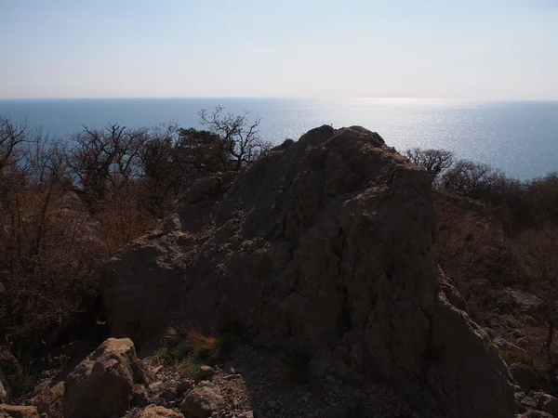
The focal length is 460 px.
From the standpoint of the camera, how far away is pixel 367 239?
5762 millimetres

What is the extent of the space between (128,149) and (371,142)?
2243cm

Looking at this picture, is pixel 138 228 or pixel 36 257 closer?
pixel 36 257

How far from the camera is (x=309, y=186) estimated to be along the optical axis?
272 inches

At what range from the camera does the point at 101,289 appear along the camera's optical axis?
816cm

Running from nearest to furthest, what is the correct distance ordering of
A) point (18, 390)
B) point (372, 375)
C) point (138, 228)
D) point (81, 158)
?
point (372, 375), point (18, 390), point (138, 228), point (81, 158)

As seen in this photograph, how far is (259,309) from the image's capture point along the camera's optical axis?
630 centimetres

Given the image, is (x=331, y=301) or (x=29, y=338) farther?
(x=29, y=338)

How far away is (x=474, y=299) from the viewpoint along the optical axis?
12219mm

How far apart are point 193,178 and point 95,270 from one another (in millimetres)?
14831

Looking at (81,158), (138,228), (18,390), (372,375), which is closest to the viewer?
(372,375)

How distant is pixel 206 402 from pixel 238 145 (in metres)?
22.8

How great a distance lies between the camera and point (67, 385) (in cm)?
528

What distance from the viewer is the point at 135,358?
5.56 meters

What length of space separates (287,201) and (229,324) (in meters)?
2.03

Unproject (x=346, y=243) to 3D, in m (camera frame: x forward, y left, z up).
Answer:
(5.94, -0.87, -0.45)

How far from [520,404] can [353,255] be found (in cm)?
333

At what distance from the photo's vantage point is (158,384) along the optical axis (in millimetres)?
5516

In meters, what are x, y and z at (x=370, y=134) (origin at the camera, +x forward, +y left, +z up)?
(7.33, -1.45, 1.19)

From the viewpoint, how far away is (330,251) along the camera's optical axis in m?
6.02

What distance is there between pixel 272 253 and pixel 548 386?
5.45 meters

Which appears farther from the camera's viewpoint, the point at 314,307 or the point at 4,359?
the point at 4,359

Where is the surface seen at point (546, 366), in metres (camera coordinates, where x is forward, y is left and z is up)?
(8.36, -4.83, -2.85)
